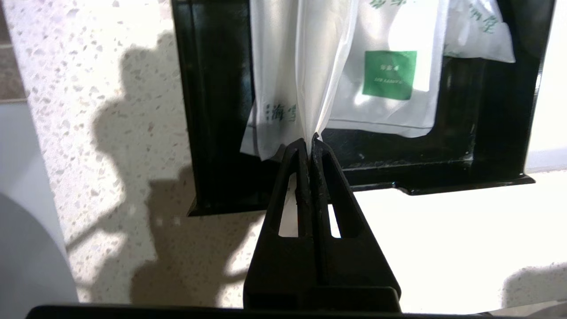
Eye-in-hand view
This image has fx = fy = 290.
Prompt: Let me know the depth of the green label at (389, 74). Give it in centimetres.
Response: Close to 17.1 centimetres.

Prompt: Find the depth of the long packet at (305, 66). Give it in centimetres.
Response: Close to 14.4 centimetres.

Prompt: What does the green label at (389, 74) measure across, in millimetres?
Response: Roughly 29 millimetres.

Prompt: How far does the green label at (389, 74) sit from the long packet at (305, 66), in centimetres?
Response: Roughly 5.9 centimetres.

